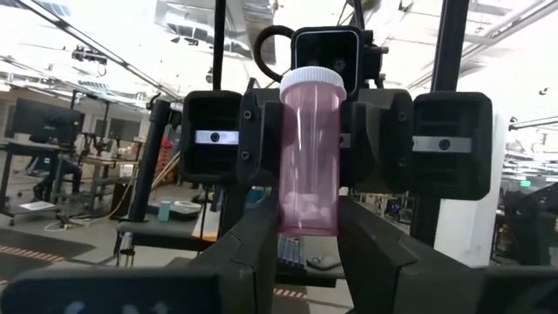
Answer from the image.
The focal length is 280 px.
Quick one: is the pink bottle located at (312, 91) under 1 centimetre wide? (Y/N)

N

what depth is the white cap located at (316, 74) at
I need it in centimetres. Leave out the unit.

10.3

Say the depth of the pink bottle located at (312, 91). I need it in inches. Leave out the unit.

4.1

